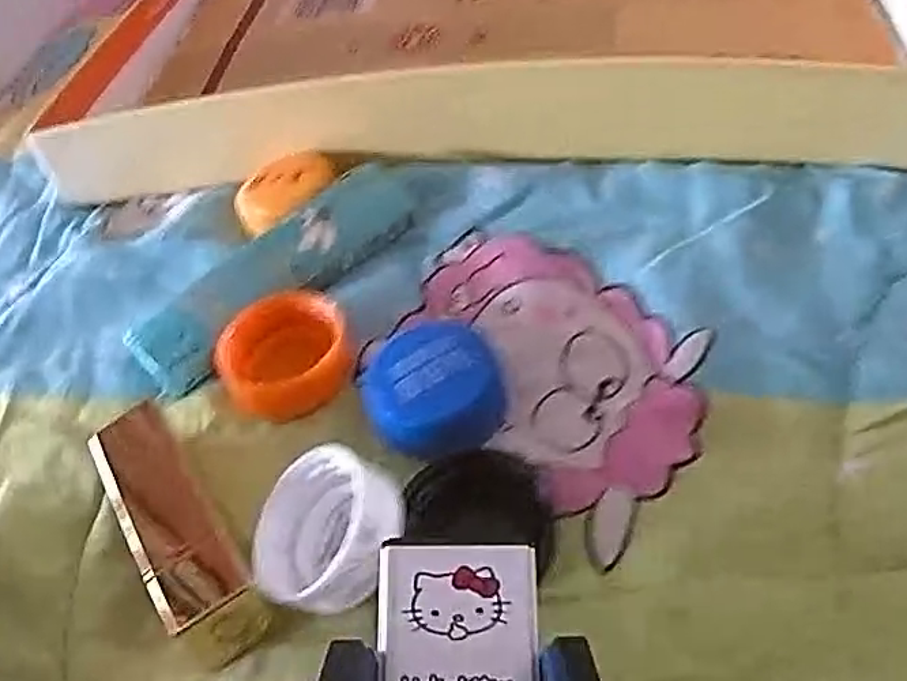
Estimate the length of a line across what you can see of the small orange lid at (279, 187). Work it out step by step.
Real span ≈ 3.0 cm
Opposite edges: (238, 217), (325, 156)
Apparent span = sqrt((325 - 238)^2 + (217 - 156)^2) = 106 px
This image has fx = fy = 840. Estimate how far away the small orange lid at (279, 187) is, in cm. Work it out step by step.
Depth = focal length * real span / apparent span = 840 * 3.0 / 106 = 23.8 cm
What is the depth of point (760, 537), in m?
0.153
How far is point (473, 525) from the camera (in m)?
0.154
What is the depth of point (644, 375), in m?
0.179
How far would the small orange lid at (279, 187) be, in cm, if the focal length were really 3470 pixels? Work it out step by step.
Depth = focal length * real span / apparent span = 3470 * 3.0 / 106 = 98.2 cm
